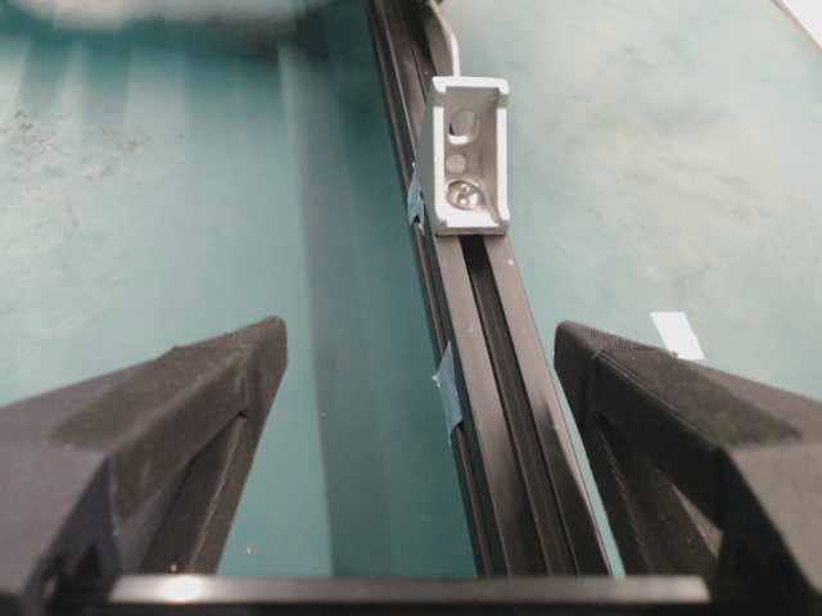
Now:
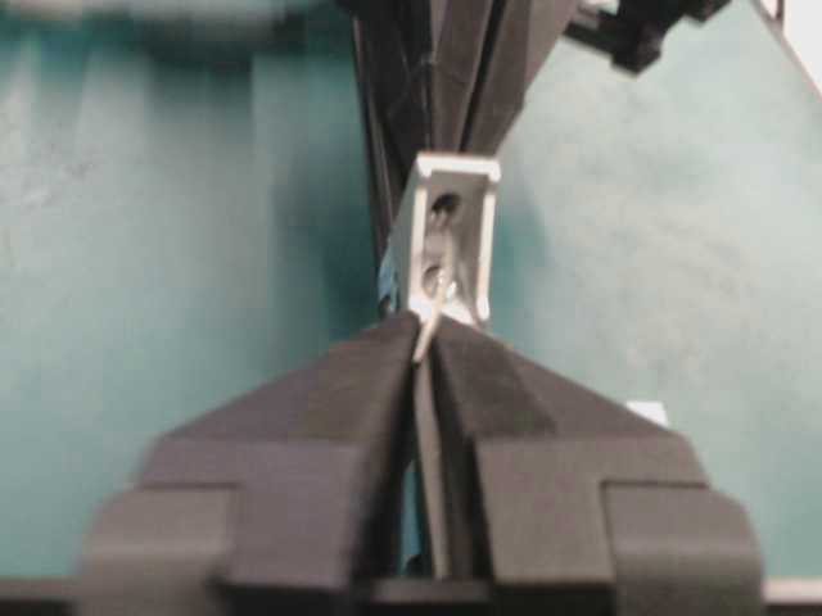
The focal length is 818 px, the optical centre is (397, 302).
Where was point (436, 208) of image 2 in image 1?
[453, 128]
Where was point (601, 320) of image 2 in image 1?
[621, 245]
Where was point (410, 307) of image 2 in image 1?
[437, 216]
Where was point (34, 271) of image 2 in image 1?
[95, 230]
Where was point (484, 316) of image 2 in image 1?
[506, 217]
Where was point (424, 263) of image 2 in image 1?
[447, 178]
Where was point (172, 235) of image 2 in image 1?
[217, 195]
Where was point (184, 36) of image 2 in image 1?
[214, 33]
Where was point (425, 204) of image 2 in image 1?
[443, 122]
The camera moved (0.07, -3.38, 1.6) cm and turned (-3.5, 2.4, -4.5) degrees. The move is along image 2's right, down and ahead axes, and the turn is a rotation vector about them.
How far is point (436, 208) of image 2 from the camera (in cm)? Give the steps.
In image 1: (453, 128)
Lens distortion: small
With the camera's turn undone = (453, 128) rotated by (3.5, -2.4, 4.5) degrees = (435, 79)
Shift in y = 79 - 208 = -129 px
Pixels from centre = 79 - 302 = -223 px
Depth = (focal length * move down - pixels from centre * move ahead) / shift = (818 * (-3.38) - (-223) * 1.6) / (-129) = (-2764.84 - (-356.8)) / (-129) = -2408.04 / (-129) = 18.7 cm
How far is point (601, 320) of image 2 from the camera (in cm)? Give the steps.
In image 1: (621, 245)
Lens distortion: small
With the camera's turn undone = (621, 245) rotated by (3.5, -2.4, 4.5) degrees = (591, 212)
Shift in y = 212 - 320 = -108 px
Pixels from centre = 212 - 302 = -90 px
Depth = (focal length * move down - pixels from centre * move ahead) / shift = (818 * (-3.38) - (-90) * 1.6) / (-108) = (-2764.84 - (-144)) / (-108) = -2620.84 / (-108) = 24.3 cm
